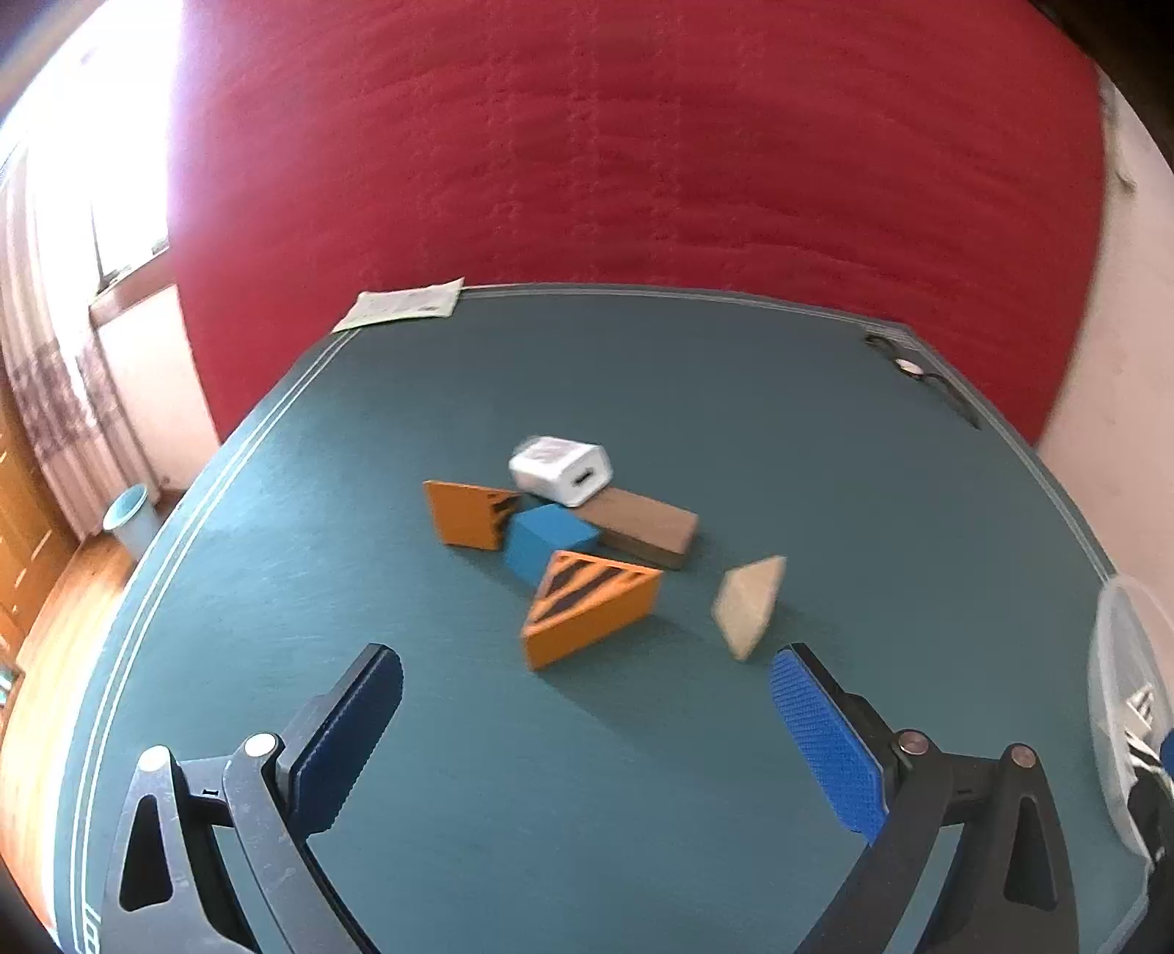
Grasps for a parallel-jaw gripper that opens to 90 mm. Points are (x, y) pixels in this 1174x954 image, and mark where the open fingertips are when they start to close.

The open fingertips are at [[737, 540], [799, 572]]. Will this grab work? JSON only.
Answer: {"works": false, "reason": "misses"}

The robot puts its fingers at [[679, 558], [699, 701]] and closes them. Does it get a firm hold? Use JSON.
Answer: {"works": false, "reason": "slips"}

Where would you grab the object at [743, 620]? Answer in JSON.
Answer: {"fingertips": [[693, 596], [781, 630]]}

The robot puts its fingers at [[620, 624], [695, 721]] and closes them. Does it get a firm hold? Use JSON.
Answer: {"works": false, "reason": "finger_hits_object"}

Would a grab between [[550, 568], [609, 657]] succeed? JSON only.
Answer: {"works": true}

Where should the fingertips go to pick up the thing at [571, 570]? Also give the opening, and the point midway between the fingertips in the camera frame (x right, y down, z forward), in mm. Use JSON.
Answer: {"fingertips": [[504, 645], [666, 599]], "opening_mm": 70, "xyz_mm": [0, 43, 178]}

